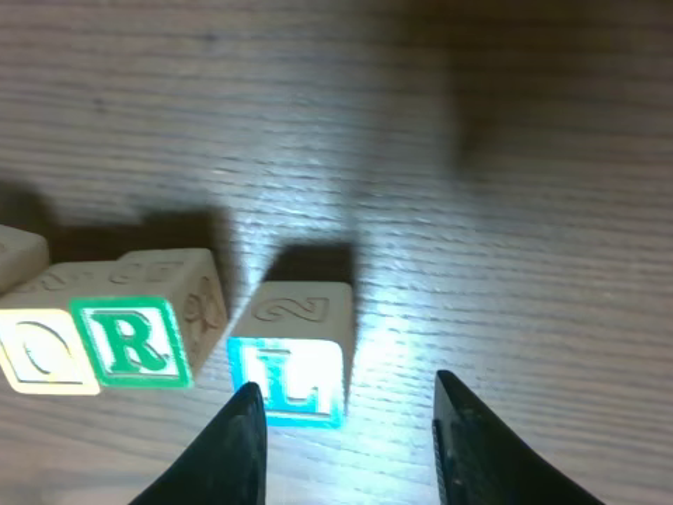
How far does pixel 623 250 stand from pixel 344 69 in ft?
0.295

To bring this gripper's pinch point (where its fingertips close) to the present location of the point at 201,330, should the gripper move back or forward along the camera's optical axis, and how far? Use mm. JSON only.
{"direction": "forward", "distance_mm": 38}

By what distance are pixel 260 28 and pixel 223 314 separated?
85 millimetres

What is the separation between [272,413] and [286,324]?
26mm

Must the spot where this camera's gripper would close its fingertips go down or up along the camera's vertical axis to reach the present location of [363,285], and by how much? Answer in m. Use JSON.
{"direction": "up", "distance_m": 0.024}

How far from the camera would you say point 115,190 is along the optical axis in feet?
0.451

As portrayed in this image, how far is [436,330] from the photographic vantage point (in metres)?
0.143

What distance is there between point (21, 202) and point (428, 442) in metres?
0.159

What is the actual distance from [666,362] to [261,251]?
0.418 ft

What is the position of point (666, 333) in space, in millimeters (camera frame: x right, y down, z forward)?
(97, 24, 133)

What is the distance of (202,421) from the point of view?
174 mm

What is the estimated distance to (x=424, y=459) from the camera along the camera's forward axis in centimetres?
16.7

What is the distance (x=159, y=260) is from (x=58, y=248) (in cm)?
4.1

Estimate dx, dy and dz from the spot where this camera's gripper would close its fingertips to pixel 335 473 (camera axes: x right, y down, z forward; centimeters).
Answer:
(0.0, 5.1, 8.1)

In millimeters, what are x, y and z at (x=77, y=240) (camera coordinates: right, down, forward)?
(-84, -4, 147)

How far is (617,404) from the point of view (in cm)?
14.5

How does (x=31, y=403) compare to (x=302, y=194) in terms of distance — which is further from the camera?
(x=31, y=403)

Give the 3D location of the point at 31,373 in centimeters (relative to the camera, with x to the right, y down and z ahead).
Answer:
(-9.0, 3.6, 13.3)

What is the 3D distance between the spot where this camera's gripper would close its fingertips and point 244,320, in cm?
4.1

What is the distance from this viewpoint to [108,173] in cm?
13.6

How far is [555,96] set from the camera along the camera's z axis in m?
0.111

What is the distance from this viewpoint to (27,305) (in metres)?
0.124

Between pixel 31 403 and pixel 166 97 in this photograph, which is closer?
pixel 166 97

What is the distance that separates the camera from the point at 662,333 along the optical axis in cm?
13.3
